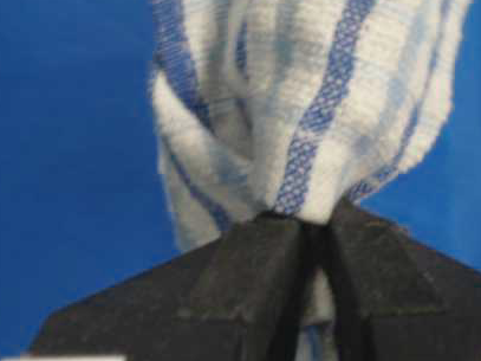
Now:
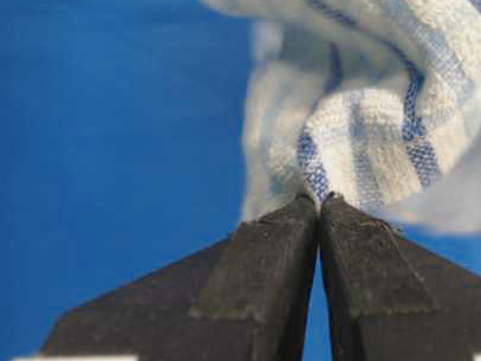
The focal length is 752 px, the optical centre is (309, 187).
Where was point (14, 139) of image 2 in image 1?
out of view
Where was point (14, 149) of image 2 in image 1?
out of view
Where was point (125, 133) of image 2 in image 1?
[25, 67]
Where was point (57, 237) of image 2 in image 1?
out of view
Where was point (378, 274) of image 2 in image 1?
on the gripper
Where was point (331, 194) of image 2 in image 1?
moved
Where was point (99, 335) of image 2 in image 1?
on the gripper
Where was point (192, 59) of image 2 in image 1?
out of view
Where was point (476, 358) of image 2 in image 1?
on the gripper
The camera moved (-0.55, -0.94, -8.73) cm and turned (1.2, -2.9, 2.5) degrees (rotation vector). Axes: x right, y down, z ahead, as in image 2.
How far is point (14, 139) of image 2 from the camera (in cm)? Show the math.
Same point in image 1: out of view, so can't triangulate
Depth ≈ 40.8 cm
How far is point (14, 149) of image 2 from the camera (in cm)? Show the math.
Same point in image 1: out of view, so can't triangulate
Depth ≈ 40.6 cm
